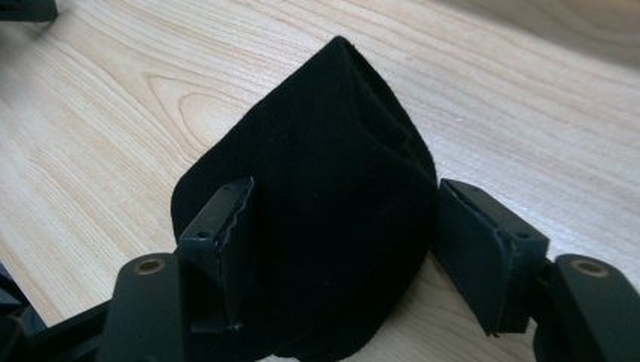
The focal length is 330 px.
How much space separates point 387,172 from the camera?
0.263 ft

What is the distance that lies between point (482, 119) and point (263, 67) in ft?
0.314

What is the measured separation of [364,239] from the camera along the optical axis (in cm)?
8.4

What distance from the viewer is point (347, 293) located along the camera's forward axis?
0.282 feet

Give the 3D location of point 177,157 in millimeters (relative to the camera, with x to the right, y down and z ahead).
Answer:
(-67, -11, 155)

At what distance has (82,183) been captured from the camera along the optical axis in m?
0.170

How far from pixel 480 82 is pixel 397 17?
0.044 metres

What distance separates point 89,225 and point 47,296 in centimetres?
4.0

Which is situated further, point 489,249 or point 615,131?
point 615,131

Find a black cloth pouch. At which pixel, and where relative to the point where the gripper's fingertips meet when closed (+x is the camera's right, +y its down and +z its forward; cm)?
[340, 151], offset (-0.4, -1.4, -2.9)

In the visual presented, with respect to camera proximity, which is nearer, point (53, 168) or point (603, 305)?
point (603, 305)

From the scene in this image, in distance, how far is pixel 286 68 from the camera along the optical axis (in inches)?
5.79

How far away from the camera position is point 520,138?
112 mm

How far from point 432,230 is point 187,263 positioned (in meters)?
0.063

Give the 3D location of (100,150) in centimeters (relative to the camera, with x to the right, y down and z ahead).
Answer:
(-11.5, -1.6, 17.1)

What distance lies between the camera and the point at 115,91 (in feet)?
0.584

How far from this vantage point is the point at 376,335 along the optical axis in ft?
0.314

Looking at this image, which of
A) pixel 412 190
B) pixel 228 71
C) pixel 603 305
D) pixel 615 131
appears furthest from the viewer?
pixel 228 71
